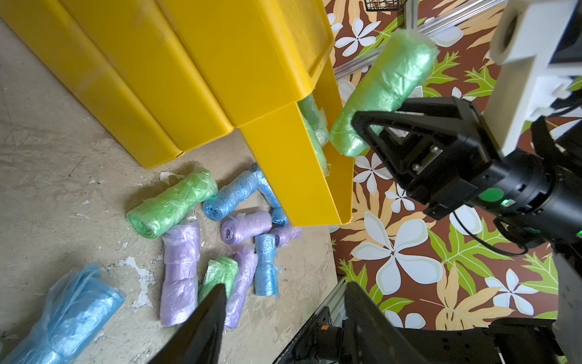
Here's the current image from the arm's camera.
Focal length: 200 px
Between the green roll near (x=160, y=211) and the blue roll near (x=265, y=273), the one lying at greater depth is the blue roll.
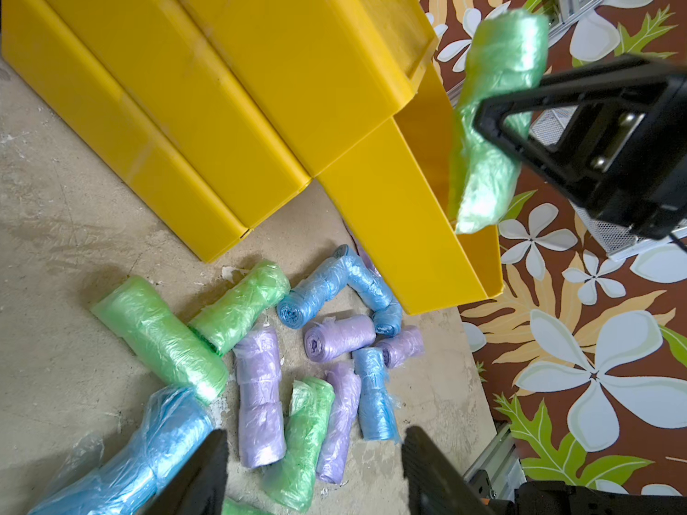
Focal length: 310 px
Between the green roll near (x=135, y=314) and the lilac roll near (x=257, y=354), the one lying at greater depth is the lilac roll.
